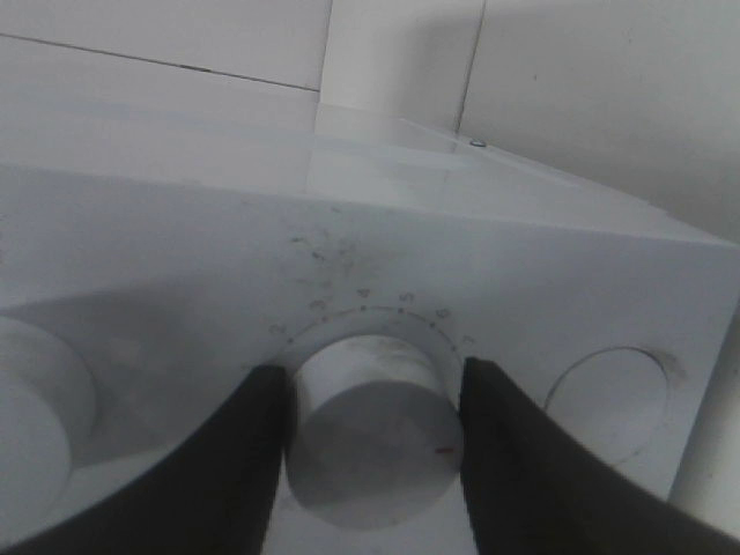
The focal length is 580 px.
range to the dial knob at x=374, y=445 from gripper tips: 0.011 metres.
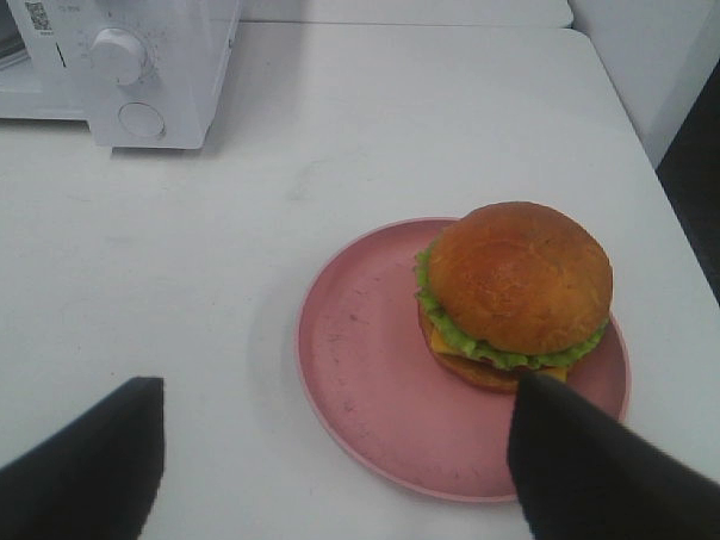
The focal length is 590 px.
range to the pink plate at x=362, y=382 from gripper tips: 0.269 metres.
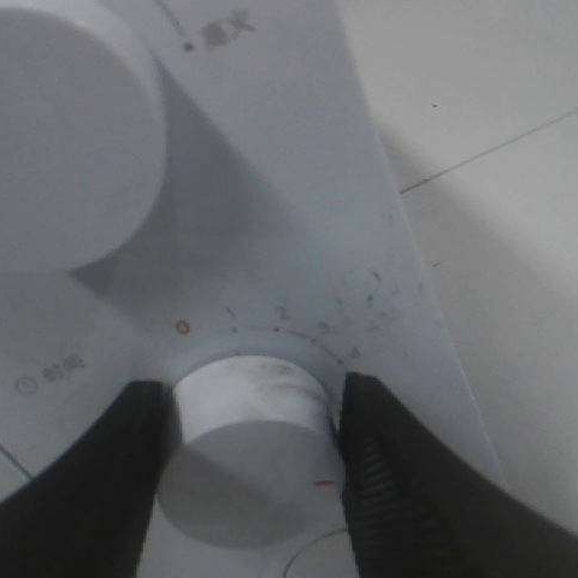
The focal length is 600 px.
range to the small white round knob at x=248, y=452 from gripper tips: 0.012 metres.
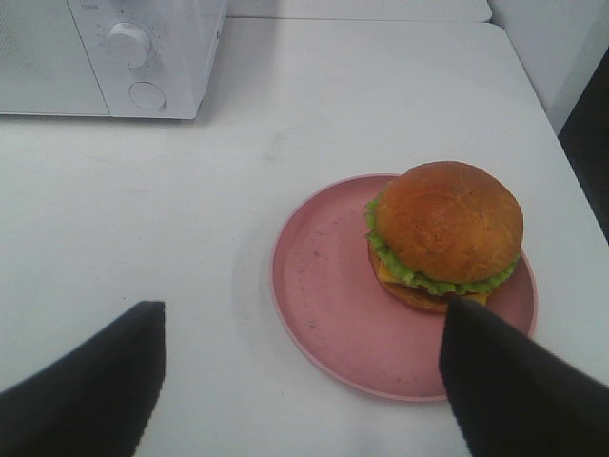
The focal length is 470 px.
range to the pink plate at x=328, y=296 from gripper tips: 0.273 metres.
